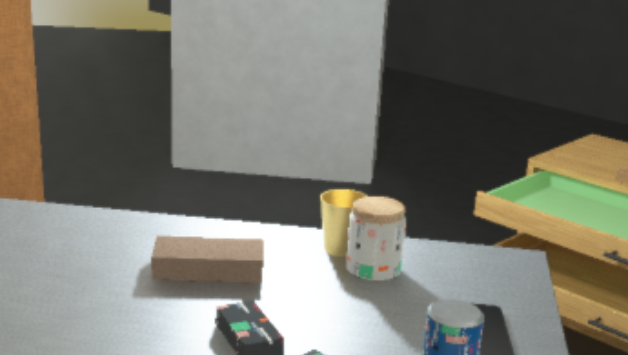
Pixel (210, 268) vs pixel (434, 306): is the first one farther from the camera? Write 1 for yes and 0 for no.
1
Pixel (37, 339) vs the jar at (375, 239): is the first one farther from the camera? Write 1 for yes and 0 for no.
0
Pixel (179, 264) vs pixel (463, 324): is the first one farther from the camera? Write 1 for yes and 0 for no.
1
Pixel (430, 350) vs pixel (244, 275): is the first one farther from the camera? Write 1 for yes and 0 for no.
0
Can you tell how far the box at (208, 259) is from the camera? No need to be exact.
about 1.4 m
